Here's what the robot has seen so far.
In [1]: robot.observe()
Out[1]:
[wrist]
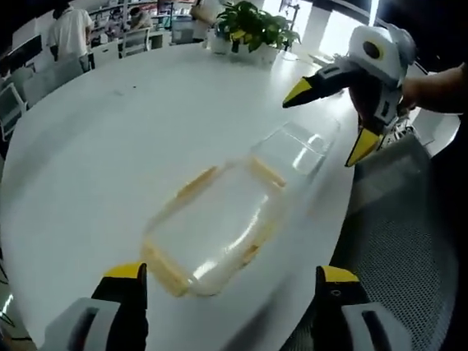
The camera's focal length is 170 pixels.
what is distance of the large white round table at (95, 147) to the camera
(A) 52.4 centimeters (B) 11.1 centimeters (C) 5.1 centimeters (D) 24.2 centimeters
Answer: D
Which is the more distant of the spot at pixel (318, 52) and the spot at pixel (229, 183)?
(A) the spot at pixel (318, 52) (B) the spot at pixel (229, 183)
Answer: A
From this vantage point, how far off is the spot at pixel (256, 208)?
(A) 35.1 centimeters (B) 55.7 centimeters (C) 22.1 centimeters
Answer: C
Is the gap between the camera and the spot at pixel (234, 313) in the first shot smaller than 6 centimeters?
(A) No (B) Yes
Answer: A
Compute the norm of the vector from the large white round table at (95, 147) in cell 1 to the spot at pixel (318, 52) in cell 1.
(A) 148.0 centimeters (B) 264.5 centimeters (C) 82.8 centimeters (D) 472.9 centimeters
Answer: D
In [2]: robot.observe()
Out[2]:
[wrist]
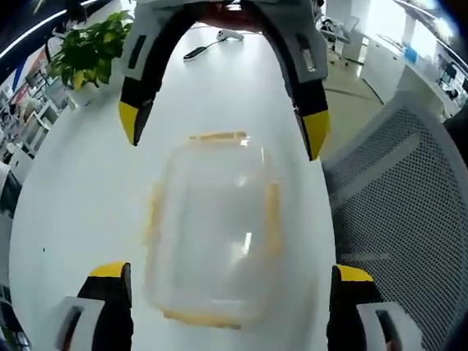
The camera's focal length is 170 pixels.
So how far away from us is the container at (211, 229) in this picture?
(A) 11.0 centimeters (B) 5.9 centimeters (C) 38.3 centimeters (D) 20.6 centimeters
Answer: D
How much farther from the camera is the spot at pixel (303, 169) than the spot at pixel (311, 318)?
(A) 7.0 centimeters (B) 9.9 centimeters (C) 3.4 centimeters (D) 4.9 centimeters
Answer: B
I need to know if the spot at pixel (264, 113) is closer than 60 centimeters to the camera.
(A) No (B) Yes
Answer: B
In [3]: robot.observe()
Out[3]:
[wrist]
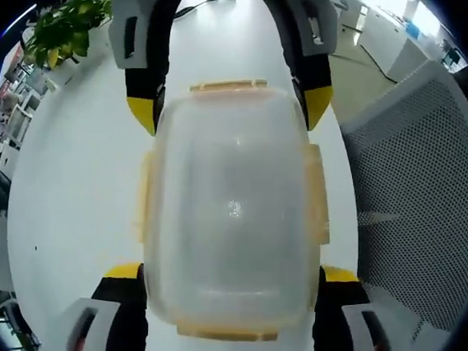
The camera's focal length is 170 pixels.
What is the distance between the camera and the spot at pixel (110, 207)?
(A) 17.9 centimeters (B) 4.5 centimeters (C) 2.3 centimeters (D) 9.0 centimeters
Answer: A
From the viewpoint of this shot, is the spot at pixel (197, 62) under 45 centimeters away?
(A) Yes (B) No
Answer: A
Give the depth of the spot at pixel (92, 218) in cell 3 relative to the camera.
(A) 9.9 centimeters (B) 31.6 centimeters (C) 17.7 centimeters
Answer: C
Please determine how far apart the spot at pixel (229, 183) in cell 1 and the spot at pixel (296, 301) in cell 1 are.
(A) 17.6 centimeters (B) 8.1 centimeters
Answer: A
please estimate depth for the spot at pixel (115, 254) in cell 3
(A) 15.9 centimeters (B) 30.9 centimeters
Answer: A
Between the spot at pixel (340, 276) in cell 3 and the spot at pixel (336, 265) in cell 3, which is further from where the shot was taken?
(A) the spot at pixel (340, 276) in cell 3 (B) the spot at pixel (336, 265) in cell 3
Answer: B
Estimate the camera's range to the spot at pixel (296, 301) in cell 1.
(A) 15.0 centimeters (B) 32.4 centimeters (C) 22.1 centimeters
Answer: A
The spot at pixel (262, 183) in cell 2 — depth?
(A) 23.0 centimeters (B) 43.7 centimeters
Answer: A
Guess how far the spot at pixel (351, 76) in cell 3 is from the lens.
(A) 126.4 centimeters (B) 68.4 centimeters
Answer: A
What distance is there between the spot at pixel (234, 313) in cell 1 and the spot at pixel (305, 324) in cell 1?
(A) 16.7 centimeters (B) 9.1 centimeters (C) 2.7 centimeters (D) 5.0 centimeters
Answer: B
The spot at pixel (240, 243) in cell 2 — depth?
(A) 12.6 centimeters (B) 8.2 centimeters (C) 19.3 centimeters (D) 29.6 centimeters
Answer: C
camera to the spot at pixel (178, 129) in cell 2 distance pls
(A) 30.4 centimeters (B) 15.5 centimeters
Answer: A
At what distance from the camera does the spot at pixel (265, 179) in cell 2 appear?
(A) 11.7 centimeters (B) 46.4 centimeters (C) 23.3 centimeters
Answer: C
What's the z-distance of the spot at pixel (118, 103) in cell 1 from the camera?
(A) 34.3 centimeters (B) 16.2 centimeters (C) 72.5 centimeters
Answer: A
